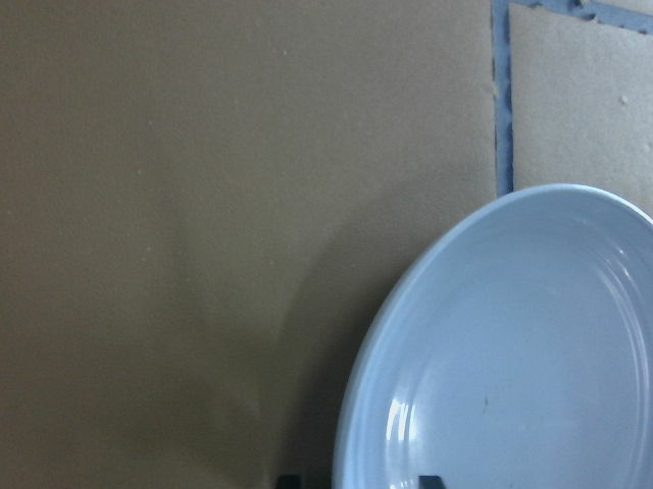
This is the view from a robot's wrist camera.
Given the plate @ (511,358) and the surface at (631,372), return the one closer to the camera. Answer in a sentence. For the plate @ (511,358) versus the surface at (631,372), closer to the camera is the plate @ (511,358).
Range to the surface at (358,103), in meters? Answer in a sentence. Seen from the camera, the surface at (358,103) lies at a depth of 0.174m.
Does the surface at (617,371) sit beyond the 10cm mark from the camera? yes
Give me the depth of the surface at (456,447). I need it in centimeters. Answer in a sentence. The surface at (456,447) sits 18.6cm from the camera.
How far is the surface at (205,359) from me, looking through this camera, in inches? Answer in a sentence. The z-distance from the camera to the surface at (205,359) is 6.0in.
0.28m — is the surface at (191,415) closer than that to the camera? yes
